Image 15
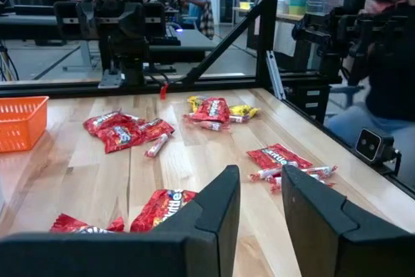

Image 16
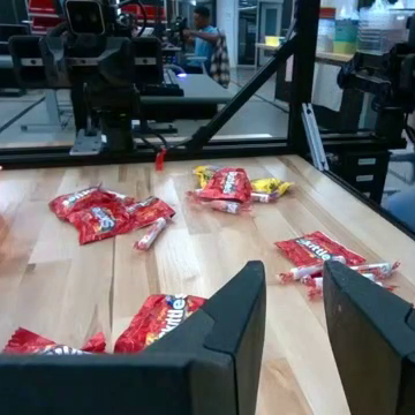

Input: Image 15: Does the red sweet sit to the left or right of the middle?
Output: Left
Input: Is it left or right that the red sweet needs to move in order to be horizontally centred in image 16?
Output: Right
